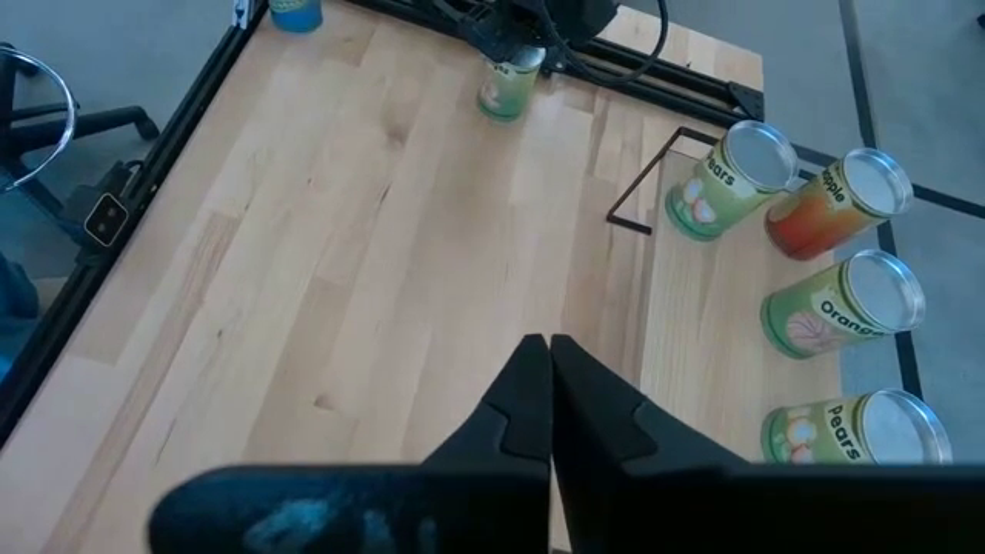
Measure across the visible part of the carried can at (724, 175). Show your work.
True span ≈ 6.2 cm
Edge pixels: (705, 157), (757, 208)
Span in the image = √((757 − 705)² + (208 − 157)²) = 73 px
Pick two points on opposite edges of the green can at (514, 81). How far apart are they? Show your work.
True span ≈ 6.0 cm
Edge pixels: (487, 72), (532, 88)
Span in the image = √((532 − 487)² + (88 − 72)²) = 48 px
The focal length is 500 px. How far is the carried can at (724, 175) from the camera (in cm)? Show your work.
Distance = focal length × true span ÷ span in the image = 500 × 6.2 ÷ 73 = 42.5 cm
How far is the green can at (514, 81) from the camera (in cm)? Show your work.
Distance = focal length × true span ÷ span in the image = 500 × 6.0 ÷ 48 = 62.5 cm
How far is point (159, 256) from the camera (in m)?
0.52
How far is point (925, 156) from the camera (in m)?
2.21
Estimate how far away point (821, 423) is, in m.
0.37
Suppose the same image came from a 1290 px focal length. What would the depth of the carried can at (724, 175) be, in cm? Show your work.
Distance = focal length × true span ÷ span in the image = 1290 × 6.2 ÷ 73 = 109.6 cm
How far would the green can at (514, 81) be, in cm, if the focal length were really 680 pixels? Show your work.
Distance = focal length × true span ÷ span in the image = 680 × 6.0 ÷ 48 = 85.0 cm
